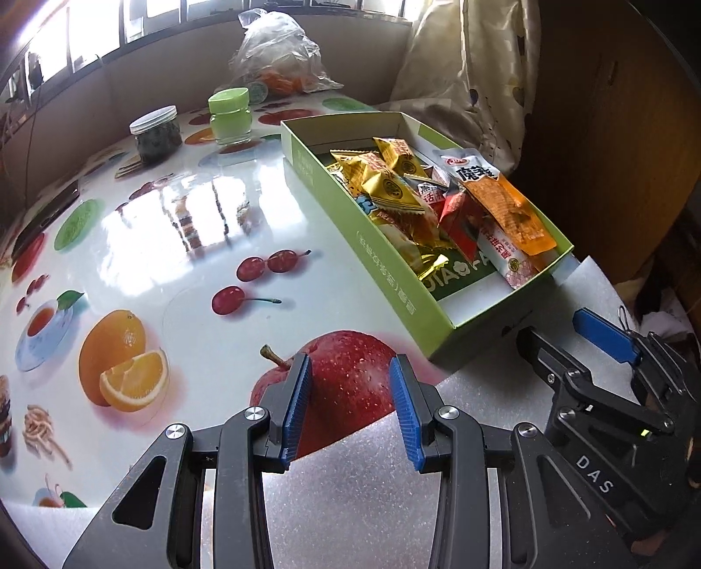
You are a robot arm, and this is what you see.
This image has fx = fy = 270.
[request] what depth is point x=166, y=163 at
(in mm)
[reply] 244 mm
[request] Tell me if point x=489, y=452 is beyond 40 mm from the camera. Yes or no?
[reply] yes
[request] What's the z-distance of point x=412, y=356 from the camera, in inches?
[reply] 5.3 in
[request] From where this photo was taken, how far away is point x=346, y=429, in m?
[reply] 0.112 m
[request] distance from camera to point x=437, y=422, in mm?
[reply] 72 mm
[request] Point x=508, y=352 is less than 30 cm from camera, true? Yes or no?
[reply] yes
